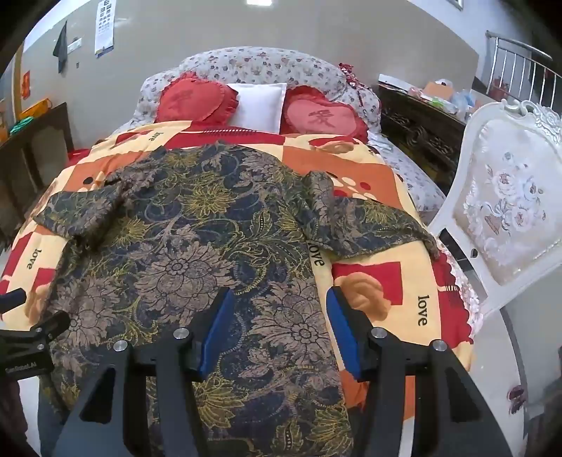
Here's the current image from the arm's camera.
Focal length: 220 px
range to the surface at column 123, row 187 = 31.6 centimeters
farther from viewpoint the surface at column 188, row 166 vs the surface at column 201, row 256 = The surface at column 188, row 166
the surface at column 382, row 103 camera range = 115.7 centimeters
the surface at column 188, row 166 → the surface at column 191, row 313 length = 28.2 centimeters
the surface at column 331, row 125 observed depth = 85.2 centimeters
